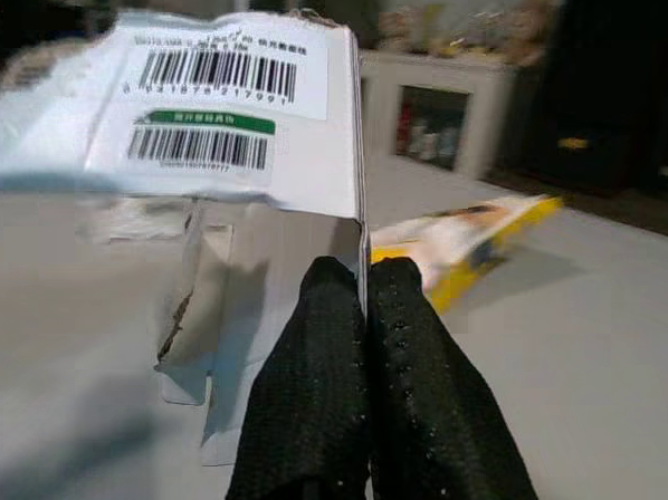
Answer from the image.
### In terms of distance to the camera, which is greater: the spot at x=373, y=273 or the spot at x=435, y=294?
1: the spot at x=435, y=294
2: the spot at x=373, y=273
1

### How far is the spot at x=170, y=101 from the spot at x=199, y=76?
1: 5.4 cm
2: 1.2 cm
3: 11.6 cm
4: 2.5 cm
2

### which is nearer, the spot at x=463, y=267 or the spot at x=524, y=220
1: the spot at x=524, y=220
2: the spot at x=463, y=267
2

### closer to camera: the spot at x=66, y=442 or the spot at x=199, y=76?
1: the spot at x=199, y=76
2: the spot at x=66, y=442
1

